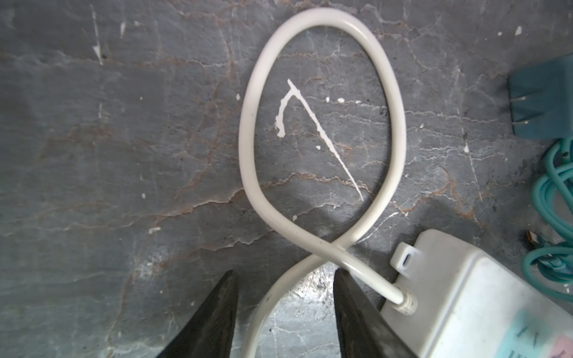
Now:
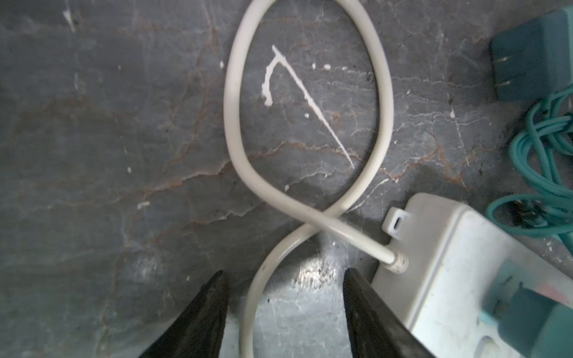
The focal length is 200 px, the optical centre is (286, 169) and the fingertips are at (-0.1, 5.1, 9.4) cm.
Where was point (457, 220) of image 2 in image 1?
[470, 266]
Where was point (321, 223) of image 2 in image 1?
[329, 255]
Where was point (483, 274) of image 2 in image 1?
[496, 324]
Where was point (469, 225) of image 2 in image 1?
[483, 272]
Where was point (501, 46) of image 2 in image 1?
[520, 84]
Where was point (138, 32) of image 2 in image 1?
[160, 65]
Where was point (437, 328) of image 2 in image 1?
out of view
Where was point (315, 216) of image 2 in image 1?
[323, 248]
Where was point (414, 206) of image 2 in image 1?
[425, 244]
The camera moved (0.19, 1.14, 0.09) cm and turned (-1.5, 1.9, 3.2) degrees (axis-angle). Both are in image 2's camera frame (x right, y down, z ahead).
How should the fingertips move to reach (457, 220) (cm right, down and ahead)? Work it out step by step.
In image 1: (470, 266)
Lens distortion: small, but non-square pixels can throw off triangulation
Estimated depth ≈ 9.9 cm
Right of the camera = (x - centre x) * depth / focal length = (457 - 286) * 9.9 / 200 = 8.5 cm
Down from the camera = (y - centre y) * depth / focal length = (220 - 169) * 9.9 / 200 = 2.5 cm
Offset = (right, down, depth) - fingertips = (8.5, 2.5, 9.9) - (-0.1, 5.1, 9.4) = (8.6, -2.6, 0.5) cm
Between the fingers? no
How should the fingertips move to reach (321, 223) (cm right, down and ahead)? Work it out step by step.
In image 1: (329, 255)
Lens distortion: small
Without the rotation = (329, 255) rotated by (1.5, -1.9, -3.2) degrees = (326, 246)
Parallax in y = 246 - 223 = 23 px
Pixels from centre = 246 - 169 = 77 px
Depth = (focal length * move down - pixels from centre * move ahead) / parallax = (200 * 1.14 - 77 * 0.09) / 23 = (228 - 6.93) / 23 = 221.07 / 23 = 9.6 cm
Right of the camera ≈ 1.7 cm
Down from the camera ≈ 2.4 cm
Offset = (right, down, depth) - fingertips = (1.7, 2.4, 9.6) - (-0.1, 5.1, 9.4) = (1.8, -2.7, 0.2) cm
Between the fingers? no
